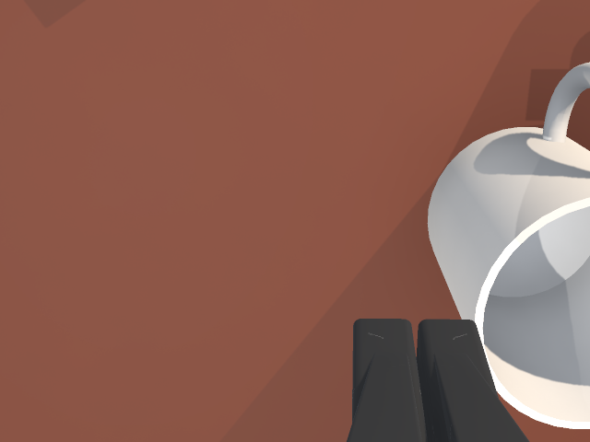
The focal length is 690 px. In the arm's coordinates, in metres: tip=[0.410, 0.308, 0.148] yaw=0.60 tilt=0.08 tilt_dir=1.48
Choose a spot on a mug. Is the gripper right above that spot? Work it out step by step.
Mug: at (585, 276)
Spot straight below the gripper: (354, 120)
Error right in the image ≈ 0.115 m
Error up in the image ≈ -0.073 m
Image right, in the arm's axes = (cos(yaw), sin(yaw)) = (cos(0.60), sin(0.60)) = (0.825, 0.565)
Image up, in the arm's axes = (-sin(yaw), cos(yaw)) = (-0.565, 0.825)
Move = error right · image right + error up · image up = 0.115 · (0.825, 0.565) + (-0.073) · (-0.565, 0.825) = (0.136, 0.005) m
Goal = tip + move = (0.410, 0.308) + (0.136, 0.005) = (0.546, 0.313) m
Length of the move = √(0.136² + 0.005²) = 0.136 m
Lined up (within 0.02 m)? 0.136 ≥ 0.02, so no
